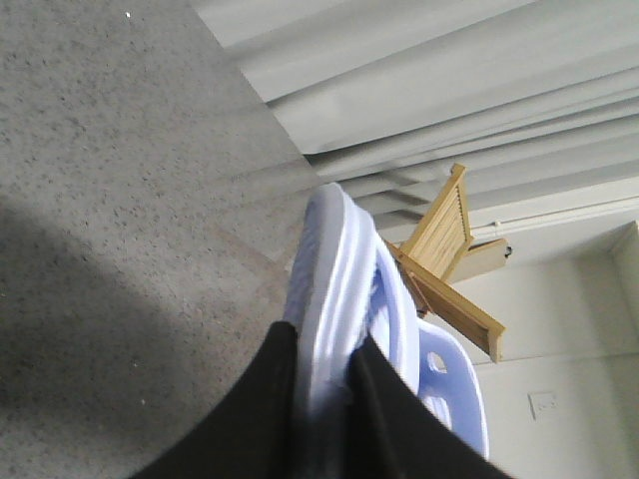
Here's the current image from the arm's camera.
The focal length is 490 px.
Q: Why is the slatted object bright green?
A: It isn't green; it's light brown.
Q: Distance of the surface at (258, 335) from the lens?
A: 56.0cm
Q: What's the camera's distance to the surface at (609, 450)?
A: 153.4cm
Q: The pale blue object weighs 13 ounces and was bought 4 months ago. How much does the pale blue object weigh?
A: 13 ounces
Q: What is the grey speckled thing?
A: It is a flat, speckled surface that fills the left side of the view.
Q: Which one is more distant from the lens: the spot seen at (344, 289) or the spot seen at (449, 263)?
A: The spot seen at (449, 263)
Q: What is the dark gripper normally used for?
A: Grasping and holding objects
